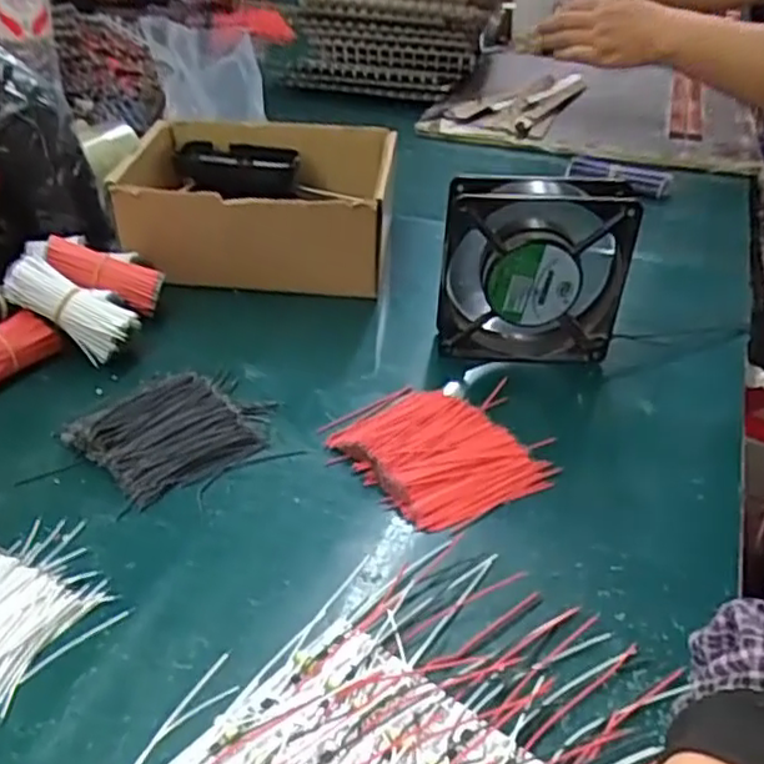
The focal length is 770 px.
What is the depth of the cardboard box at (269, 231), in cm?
66.8
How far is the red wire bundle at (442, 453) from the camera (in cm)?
46.9
